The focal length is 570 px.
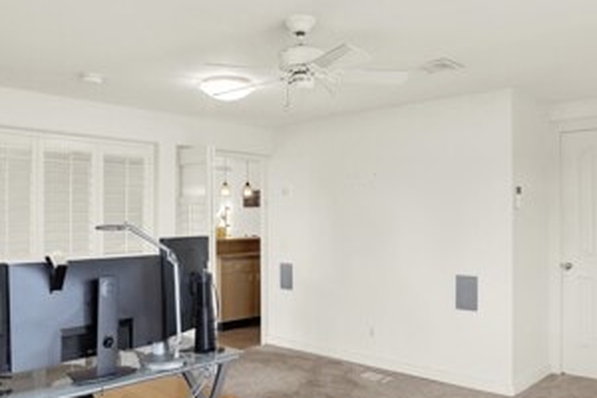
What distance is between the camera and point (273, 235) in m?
6.23

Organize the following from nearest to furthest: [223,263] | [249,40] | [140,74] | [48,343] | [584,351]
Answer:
1. [48,343]
2. [249,40]
3. [140,74]
4. [584,351]
5. [223,263]

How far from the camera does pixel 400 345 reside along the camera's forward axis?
201 inches

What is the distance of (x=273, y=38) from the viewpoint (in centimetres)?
318

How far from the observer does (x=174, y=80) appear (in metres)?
4.16

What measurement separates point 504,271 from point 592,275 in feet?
3.26

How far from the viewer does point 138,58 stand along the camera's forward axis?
3637 millimetres

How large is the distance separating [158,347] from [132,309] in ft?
0.71

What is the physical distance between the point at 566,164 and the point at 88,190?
4.18 metres

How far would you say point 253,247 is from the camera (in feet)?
24.4

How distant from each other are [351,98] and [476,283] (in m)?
1.85

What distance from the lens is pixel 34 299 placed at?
2.17m

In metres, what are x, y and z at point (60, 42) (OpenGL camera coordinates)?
(-1.36, 0.89, -3.32)

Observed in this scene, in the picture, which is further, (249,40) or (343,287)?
(343,287)

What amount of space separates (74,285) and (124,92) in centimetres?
264

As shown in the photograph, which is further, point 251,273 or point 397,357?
point 251,273

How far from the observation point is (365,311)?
5396 millimetres

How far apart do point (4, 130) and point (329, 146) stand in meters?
2.87

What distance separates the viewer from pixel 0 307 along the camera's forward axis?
2.13 meters

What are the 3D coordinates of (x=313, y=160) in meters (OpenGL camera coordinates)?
(0.16, 0.39, -5.86)

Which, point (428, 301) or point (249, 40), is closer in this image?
point (249, 40)

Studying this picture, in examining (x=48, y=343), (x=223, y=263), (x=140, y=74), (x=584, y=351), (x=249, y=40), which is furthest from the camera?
(x=223, y=263)

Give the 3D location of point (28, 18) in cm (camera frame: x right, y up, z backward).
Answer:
(-137, 91, -295)
